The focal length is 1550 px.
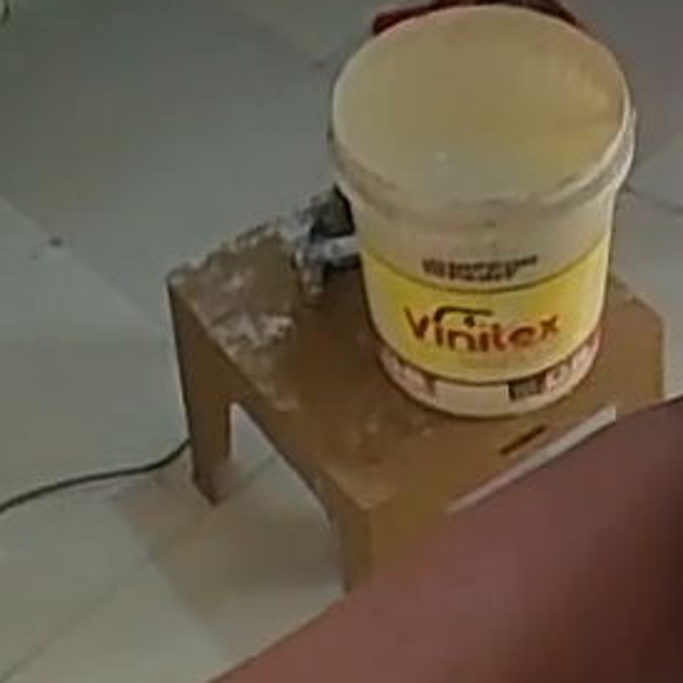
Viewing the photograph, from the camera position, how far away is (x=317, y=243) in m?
1.947

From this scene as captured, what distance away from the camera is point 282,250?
6.327 feet

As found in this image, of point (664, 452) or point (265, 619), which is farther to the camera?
point (265, 619)

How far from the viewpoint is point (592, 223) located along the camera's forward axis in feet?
5.262

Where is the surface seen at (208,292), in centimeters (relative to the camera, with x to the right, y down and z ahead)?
(-15.9, -5.8, 189.3)

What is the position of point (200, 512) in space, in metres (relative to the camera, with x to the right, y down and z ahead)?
(-0.200, 0.245, 2.228)

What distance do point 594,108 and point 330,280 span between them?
0.453 metres

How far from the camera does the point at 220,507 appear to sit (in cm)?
223.4

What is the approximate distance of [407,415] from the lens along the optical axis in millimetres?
1811

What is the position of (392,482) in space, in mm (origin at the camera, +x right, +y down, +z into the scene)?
(59, 161, 1766)

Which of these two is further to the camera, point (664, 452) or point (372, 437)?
point (372, 437)

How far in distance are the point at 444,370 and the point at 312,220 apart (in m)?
0.296

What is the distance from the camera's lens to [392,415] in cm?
179.7

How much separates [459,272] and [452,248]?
5.2cm

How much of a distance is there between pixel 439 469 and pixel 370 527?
120mm

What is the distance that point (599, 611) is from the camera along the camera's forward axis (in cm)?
38.1

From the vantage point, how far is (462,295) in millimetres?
1648

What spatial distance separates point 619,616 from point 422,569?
57 mm

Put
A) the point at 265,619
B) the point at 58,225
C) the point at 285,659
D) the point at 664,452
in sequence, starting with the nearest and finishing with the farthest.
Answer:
1. the point at 285,659
2. the point at 664,452
3. the point at 265,619
4. the point at 58,225

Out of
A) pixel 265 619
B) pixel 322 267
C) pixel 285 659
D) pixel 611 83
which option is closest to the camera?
pixel 285 659

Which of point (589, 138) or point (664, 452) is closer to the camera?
point (664, 452)

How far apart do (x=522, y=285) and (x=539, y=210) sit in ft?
0.455

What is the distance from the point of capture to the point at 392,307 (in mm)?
1683
